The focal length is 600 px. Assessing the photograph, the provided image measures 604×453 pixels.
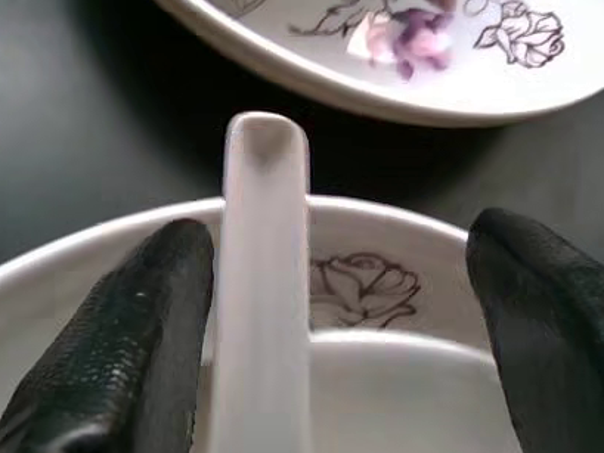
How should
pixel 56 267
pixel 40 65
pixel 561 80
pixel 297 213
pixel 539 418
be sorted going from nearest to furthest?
pixel 539 418 < pixel 56 267 < pixel 297 213 < pixel 40 65 < pixel 561 80

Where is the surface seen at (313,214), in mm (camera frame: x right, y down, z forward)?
(2, -3, 126)

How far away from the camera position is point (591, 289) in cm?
7.3

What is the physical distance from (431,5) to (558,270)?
0.147m

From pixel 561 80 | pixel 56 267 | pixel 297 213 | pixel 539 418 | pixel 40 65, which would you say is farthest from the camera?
pixel 561 80

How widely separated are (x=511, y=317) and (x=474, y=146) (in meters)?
0.114

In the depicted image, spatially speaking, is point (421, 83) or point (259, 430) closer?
point (259, 430)

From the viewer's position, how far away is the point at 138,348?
0.218 feet

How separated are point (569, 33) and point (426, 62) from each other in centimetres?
5.6

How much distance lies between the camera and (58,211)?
14.4 cm

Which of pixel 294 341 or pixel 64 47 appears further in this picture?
pixel 64 47

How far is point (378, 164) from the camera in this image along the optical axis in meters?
0.179

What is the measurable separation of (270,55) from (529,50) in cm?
11.1

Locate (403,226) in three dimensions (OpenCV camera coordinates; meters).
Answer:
(0.022, 0.000, 0.129)

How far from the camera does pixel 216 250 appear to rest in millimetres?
126

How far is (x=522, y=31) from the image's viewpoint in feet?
0.675

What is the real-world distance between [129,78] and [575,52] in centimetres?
14.3

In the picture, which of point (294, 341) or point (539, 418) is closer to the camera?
point (539, 418)

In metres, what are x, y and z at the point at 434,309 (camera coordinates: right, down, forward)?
(0.031, 0.019, 0.141)

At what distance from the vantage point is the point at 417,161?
184 millimetres

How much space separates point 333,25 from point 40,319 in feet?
0.408

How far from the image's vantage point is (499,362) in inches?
3.75

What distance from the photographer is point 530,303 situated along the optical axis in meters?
0.082
